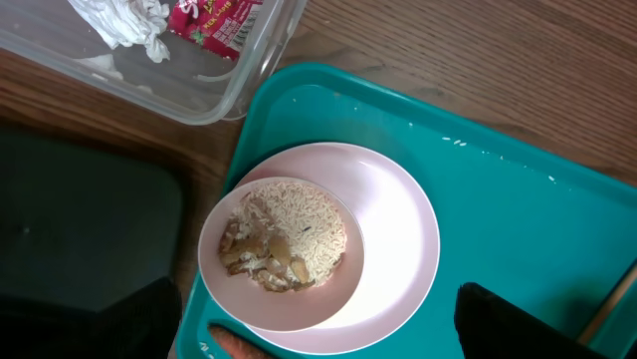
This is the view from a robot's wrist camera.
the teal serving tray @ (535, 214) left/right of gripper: right
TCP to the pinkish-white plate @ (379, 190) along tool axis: 6.7 inches
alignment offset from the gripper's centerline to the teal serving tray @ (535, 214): 7.8 inches right and 3.3 inches down
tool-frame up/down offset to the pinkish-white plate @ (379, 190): 2.2 inches down
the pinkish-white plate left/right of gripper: right
